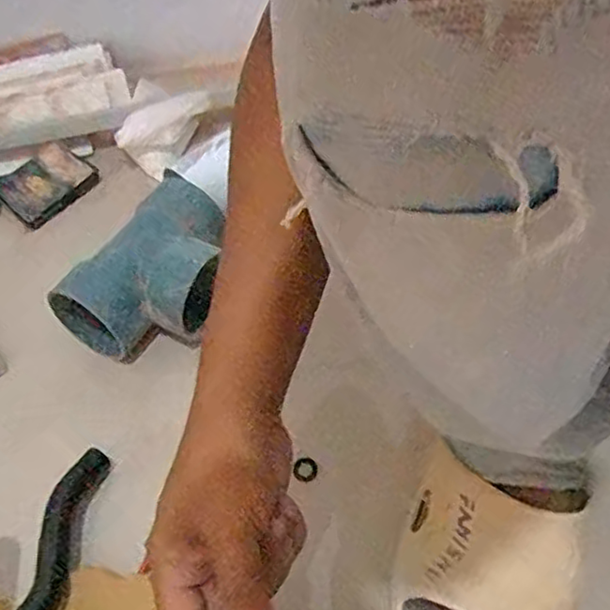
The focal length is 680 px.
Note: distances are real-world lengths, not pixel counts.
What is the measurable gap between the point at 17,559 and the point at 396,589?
279 mm

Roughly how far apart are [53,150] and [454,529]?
565mm

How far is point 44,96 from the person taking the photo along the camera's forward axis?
0.792m

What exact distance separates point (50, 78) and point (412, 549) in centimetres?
67.0

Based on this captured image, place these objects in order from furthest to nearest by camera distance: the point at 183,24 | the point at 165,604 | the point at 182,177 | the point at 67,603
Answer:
the point at 183,24 → the point at 182,177 → the point at 67,603 → the point at 165,604

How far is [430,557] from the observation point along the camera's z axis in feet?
1.402

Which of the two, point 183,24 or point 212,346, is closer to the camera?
point 212,346

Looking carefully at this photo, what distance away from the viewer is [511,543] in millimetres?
420

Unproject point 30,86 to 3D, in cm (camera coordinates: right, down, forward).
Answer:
(-32.3, -25.7, 79.0)

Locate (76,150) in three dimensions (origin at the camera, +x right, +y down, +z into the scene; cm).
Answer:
(-25.3, -17.1, 74.6)

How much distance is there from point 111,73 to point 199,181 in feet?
0.898

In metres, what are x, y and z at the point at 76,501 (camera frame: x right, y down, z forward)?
(-0.170, 0.146, 0.502)

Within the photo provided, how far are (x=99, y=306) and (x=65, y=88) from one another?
0.380 m

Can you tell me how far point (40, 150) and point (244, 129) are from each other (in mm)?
423

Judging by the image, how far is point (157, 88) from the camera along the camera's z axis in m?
0.814

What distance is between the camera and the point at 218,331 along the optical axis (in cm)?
37.5

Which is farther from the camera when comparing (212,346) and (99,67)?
(99,67)

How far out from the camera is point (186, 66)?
0.839m

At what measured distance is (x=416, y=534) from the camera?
44.0 cm

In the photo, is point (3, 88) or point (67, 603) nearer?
point (67, 603)

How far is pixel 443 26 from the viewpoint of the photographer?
15.6 cm

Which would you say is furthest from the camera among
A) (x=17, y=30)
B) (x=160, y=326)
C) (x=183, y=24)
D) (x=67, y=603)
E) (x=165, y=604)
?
(x=183, y=24)

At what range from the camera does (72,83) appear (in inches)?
31.57
